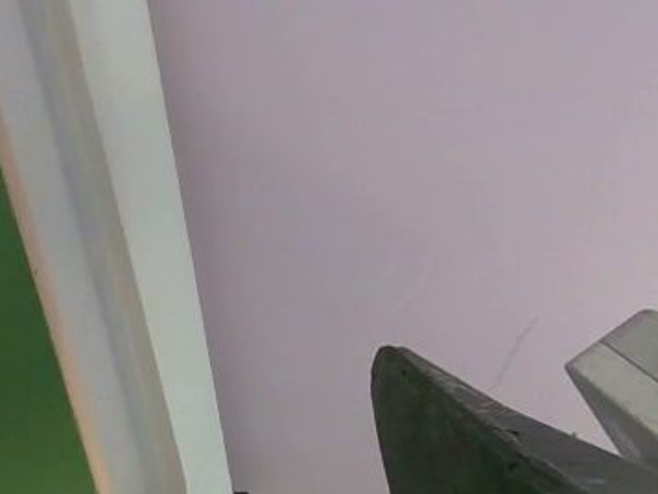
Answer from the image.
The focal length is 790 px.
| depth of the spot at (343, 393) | 0.822 meters |
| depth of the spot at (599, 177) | 0.783 meters |
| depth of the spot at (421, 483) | 0.123 meters |
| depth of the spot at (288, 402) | 0.823 meters |
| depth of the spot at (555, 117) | 0.772 meters |
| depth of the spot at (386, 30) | 0.755 meters |
